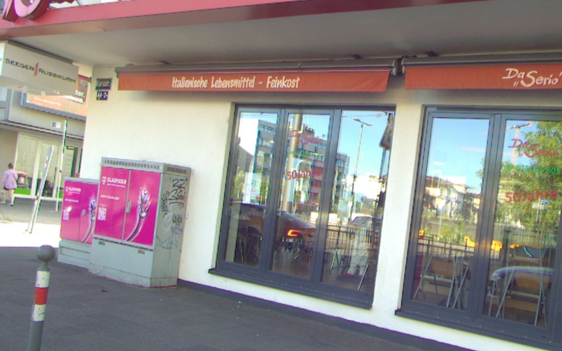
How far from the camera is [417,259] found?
6.19 metres

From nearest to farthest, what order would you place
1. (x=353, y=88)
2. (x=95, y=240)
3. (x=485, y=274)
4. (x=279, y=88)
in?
1. (x=485, y=274)
2. (x=353, y=88)
3. (x=279, y=88)
4. (x=95, y=240)

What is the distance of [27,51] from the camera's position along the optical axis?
9.72 meters

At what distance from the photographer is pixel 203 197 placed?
27.4 ft

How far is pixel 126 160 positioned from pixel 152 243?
1.91 m

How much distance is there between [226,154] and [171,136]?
3.84 feet

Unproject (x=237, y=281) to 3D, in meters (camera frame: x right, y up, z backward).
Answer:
(-0.58, -1.43, -7.76)

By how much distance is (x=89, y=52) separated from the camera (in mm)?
9271

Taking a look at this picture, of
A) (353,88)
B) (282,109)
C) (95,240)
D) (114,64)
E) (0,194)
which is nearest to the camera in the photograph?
(353,88)

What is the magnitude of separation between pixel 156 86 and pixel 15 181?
1852 centimetres

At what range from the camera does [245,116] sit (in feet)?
27.7

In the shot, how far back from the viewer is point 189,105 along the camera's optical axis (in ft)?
28.8

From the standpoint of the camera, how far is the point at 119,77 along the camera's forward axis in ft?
30.2

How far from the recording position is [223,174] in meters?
8.19

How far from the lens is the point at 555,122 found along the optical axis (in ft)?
17.7

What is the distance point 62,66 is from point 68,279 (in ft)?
12.0

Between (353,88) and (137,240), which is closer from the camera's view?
(353,88)

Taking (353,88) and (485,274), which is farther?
(353,88)

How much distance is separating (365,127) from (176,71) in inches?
302

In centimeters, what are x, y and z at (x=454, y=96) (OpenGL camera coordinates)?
(195, 86, -606)

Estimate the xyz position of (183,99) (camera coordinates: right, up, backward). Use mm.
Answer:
(-1444, 1103, -8872)

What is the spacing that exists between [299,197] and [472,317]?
932 cm

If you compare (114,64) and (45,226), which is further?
(45,226)
